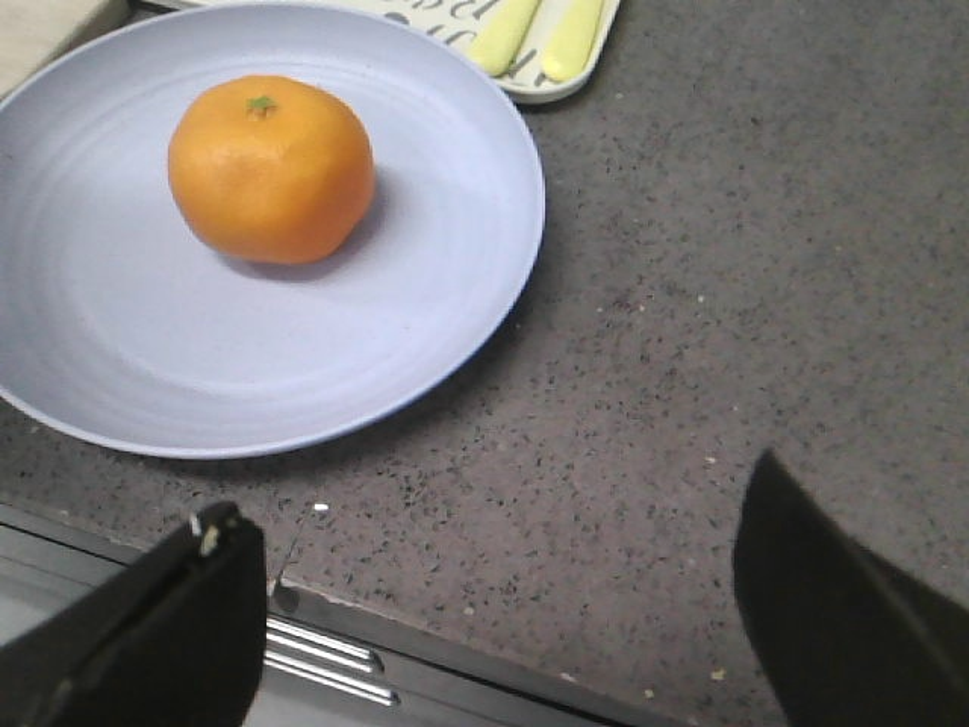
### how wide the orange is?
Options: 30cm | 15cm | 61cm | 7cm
7cm

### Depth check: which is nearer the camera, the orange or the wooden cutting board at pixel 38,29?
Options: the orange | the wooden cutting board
the orange

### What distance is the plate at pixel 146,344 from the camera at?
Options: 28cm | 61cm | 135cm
28cm

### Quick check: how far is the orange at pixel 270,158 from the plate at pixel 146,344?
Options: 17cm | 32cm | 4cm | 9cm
9cm

